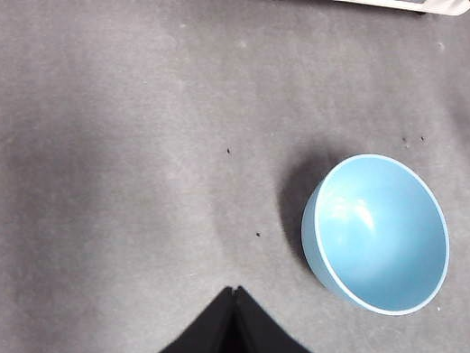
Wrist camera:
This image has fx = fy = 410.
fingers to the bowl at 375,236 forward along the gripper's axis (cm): 22.1
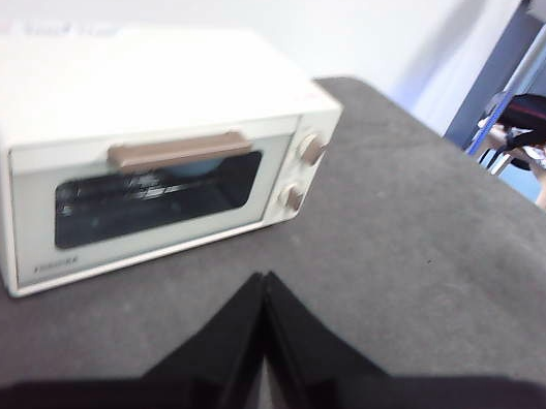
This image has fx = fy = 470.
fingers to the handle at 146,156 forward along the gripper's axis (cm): 27.5
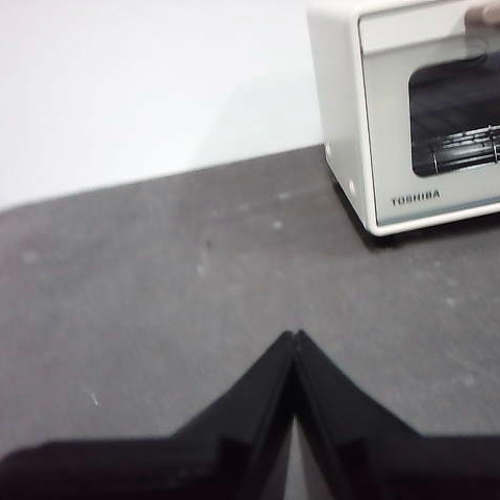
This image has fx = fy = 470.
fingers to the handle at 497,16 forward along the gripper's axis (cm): 23.8
